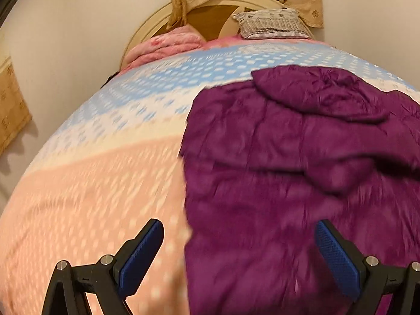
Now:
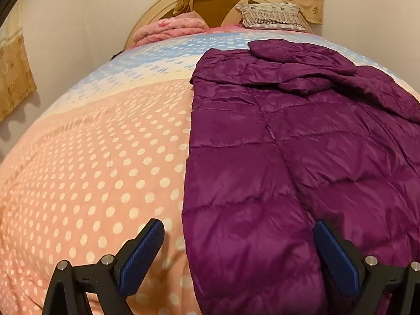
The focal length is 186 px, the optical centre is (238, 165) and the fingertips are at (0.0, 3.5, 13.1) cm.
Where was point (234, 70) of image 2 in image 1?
[239, 141]
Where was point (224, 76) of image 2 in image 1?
[225, 154]
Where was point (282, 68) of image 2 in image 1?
[307, 136]
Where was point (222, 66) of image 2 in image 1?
[221, 130]
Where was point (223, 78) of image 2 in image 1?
[223, 158]
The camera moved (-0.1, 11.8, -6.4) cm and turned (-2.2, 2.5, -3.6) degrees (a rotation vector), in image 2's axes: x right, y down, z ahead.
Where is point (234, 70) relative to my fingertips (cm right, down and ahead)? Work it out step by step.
In image 1: (239, 141)
Lens distortion: too large to triangulate
Depth ≈ 27.4 cm
Right of the camera ≈ -0.5 cm
Down from the camera ≈ -15.4 cm
Offset = (right, down, depth) - fingertips = (-0.5, -15.4, 27.4) - (0.0, 3.5, 13.1) = (-0.5, -18.9, 14.3) cm
Between the fingers? no
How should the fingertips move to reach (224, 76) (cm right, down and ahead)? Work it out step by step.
In image 1: (225, 154)
Lens distortion: too large to triangulate
Depth ≈ 26.0 cm
Right of the camera ≈ -2.0 cm
Down from the camera ≈ -13.6 cm
Offset = (right, down, depth) - fingertips = (-2.0, -13.6, 26.0) - (0.0, 3.5, 13.1) = (-2.0, -17.1, 12.9) cm
Between the fingers? no
